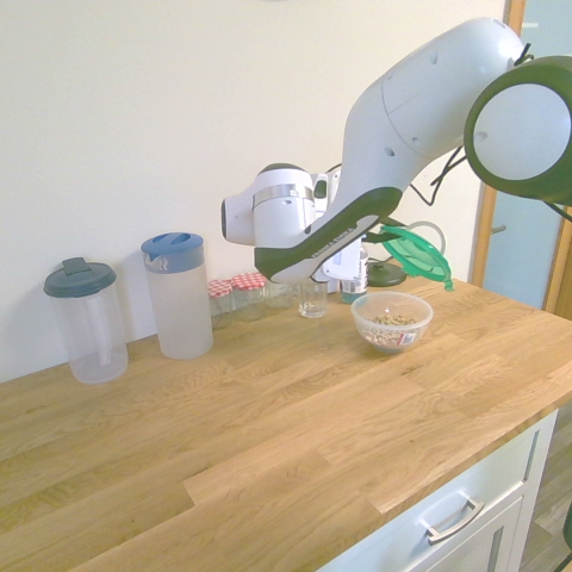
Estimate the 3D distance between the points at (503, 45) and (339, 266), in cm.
47.3
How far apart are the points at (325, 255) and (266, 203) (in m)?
0.122
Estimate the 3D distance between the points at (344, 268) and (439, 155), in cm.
37.0
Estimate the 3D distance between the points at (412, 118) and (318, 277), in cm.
42.1
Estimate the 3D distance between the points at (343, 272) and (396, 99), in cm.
41.7
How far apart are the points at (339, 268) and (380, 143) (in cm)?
36.7
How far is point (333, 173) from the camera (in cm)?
80.4
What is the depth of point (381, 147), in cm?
50.1
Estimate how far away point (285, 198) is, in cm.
68.1
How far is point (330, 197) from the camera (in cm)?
80.6
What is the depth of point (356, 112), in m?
0.520
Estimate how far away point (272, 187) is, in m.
0.687
